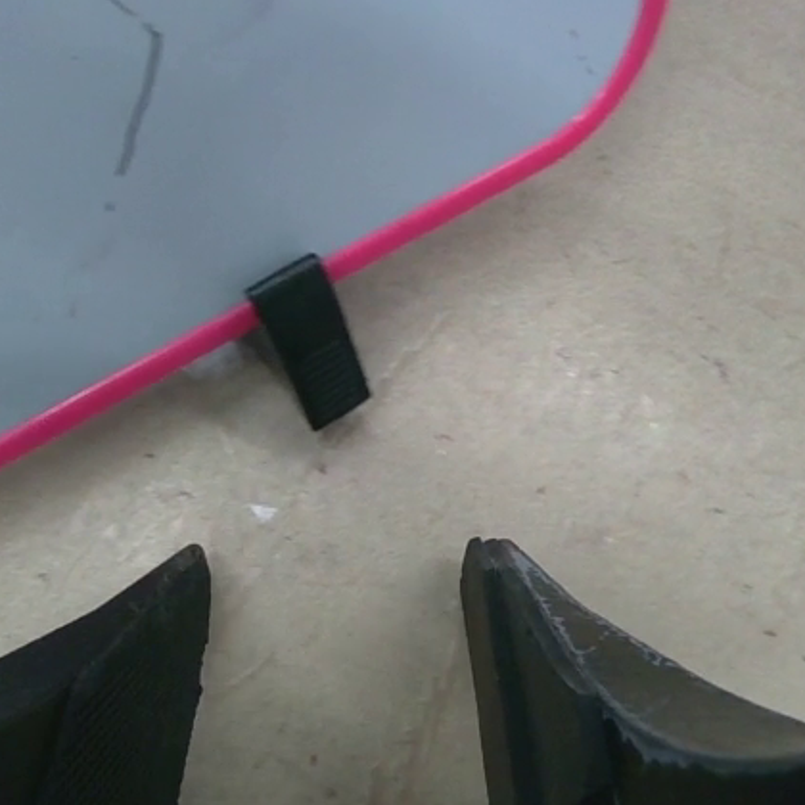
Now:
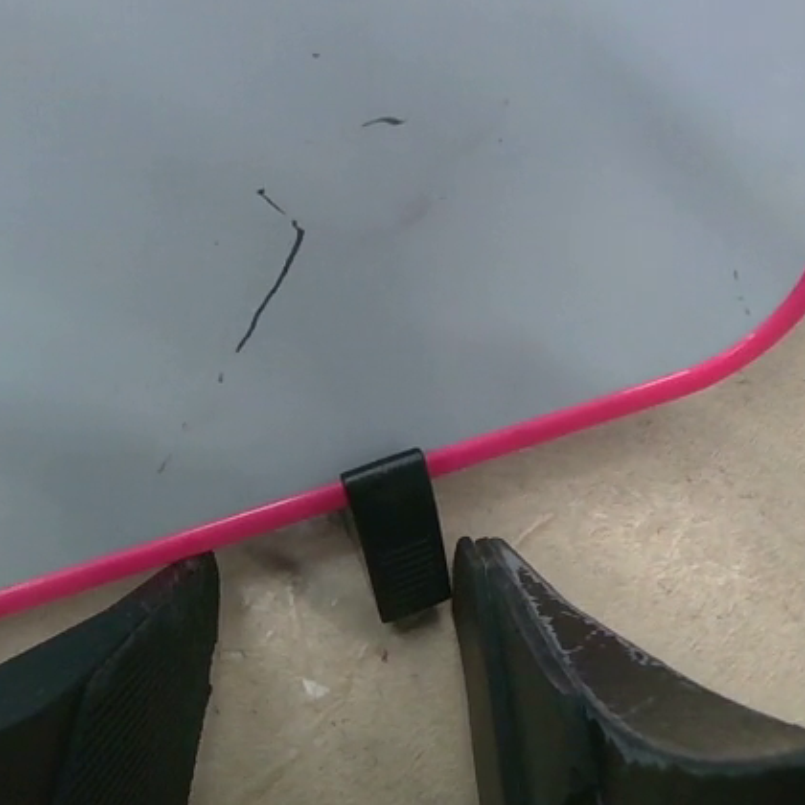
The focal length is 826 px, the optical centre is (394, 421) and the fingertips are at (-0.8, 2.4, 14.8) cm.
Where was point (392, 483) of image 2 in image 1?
[295, 291]
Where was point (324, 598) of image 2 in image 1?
[255, 432]
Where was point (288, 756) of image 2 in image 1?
[253, 575]
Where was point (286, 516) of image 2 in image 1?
[203, 346]
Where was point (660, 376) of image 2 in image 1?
[524, 148]
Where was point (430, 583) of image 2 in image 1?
[350, 384]
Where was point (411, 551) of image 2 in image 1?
[324, 354]
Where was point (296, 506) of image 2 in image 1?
[211, 334]
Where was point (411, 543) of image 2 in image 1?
[323, 347]
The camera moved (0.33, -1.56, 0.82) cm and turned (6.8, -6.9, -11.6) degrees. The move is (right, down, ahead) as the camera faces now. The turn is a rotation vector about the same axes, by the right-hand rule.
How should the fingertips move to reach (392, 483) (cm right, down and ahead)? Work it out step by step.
Match in image 1: (295, 291)
Lens distortion: small
With the camera's turn undone = (295, 291) rotated by (-6.8, 6.9, 11.6) degrees = (413, 383)
Disparity in y = 383 - 483 = -100 px
Pixels from centre = 383 - 421 = -38 px
Depth = (focal length * move down - pixels from centre * move ahead) / disparity = (826 * (-1.56) - (-38) * 0.82) / (-100) = (-1288.56 - (-31.16)) / (-100) = -1257.4 / (-100) = 12.6 cm
Right of the camera = (x - centre x) * depth / focal length = (392 - 394) * 12.6 / 826 = 0.0 cm
Down from the camera = (y - centre y) * depth / focal length = (483 - 421) * 12.6 / 826 = 0.9 cm
Offset = (right, down, depth) - fingertips = (0.0, 0.9, 12.6) - (-0.8, 2.4, 14.8) = (0.8, -1.5, -2.2) cm
Would closing now pinch that exact spot? no
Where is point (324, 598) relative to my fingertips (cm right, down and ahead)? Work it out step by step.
Match in image 1: (255, 432)
Lens distortion: small
With the camera's turn undone = (255, 432) rotated by (-6.8, 6.9, 11.6) degrees = (345, 511)
Disparity in y = 511 - 598 = -87 px
Pixels from centre = 511 - 421 = 90 px
Depth = (focal length * move down - pixels from centre * move ahead) / disparity = (826 * (-1.56) - 90 * 0.82) / (-87) = (-1288.56 - 73.8) / (-87) = -1362.36 / (-87) = 15.7 cm
Right of the camera = (x - centre x) * depth / focal length = (324 - 394) * 15.7 / 826 = -1.3 cm
Down from the camera = (y - centre y) * depth / focal length = (598 - 421) * 15.7 / 826 = 3.4 cm
Offset = (right, down, depth) - fingertips = (-1.3, 3.4, 15.7) - (-0.8, 2.4, 14.8) = (-0.5, 1.0, 0.9) cm
Would closing now pinch that exact spot? maybe
